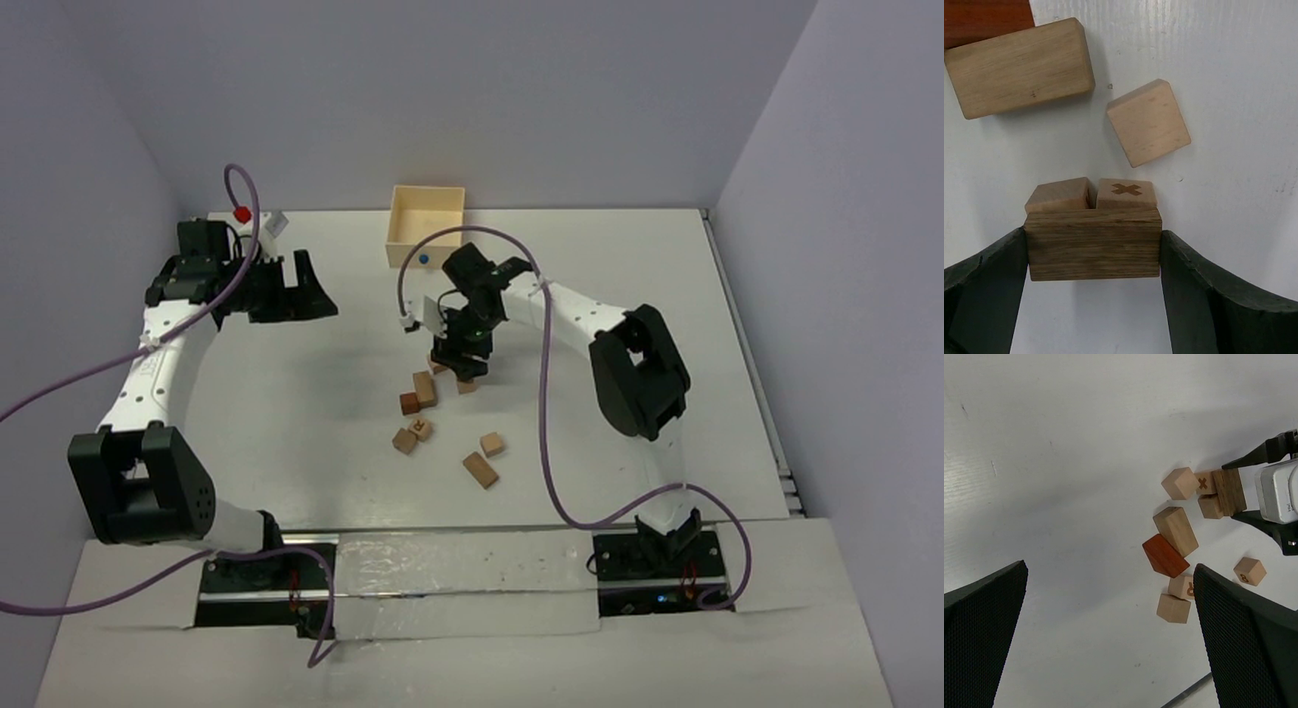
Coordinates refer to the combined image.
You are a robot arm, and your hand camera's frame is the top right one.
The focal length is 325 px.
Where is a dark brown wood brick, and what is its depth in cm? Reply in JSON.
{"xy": [1093, 239], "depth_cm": 14.1}
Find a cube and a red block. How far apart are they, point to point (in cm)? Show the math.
Cube: at (1148, 122), depth: about 14.3 cm
Red block: at (959, 21), depth: about 13.2 cm
Gap across the image: about 8.9 cm
Depth gap = 14.3 - 13.2 = 1.1 cm
Total distance = sqrt(gap across the image^2 + depth gap^2) = sqrt(8.9^2 + 1.1^2) = 9.0 cm
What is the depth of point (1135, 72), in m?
0.163
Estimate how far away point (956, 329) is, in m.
0.079
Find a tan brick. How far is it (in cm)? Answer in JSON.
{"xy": [1018, 67], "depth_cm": 13.6}
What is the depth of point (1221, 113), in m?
0.169
